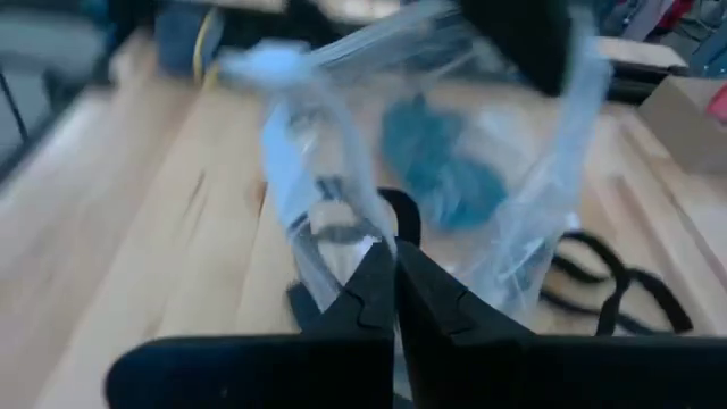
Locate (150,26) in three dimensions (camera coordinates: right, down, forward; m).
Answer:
(-0.238, -0.198, 0.410)

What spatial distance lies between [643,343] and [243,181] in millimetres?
296

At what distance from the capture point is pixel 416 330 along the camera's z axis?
7.8 cm

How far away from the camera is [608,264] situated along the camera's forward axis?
11.16 inches

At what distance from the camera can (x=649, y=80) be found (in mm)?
478

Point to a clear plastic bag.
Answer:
(534, 170)

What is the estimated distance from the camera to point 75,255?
24.4 cm

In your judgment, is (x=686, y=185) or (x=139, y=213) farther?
(x=686, y=185)

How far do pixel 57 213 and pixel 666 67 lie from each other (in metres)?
0.702

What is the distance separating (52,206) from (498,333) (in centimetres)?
32.0

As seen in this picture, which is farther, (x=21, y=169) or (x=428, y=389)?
(x=21, y=169)

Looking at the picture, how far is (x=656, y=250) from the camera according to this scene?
316mm

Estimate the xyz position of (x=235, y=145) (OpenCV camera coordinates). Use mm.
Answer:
(-113, -51, 326)

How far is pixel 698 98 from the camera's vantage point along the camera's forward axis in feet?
1.299

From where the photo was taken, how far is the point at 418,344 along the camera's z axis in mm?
77

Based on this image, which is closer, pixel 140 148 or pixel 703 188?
pixel 140 148

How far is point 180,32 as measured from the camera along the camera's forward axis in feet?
1.188

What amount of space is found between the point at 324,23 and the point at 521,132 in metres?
0.240
